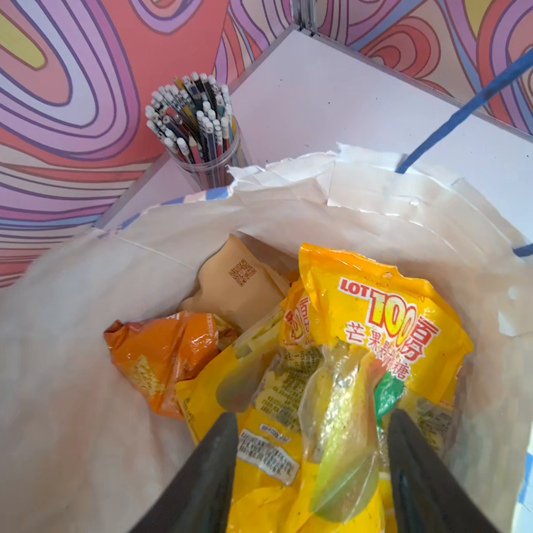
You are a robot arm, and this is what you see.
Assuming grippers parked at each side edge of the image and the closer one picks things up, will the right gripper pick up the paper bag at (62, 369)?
no

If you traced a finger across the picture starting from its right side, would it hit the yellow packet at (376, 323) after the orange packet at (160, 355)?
no

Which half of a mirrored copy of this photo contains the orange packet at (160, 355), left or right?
right

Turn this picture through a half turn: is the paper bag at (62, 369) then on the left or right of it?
right

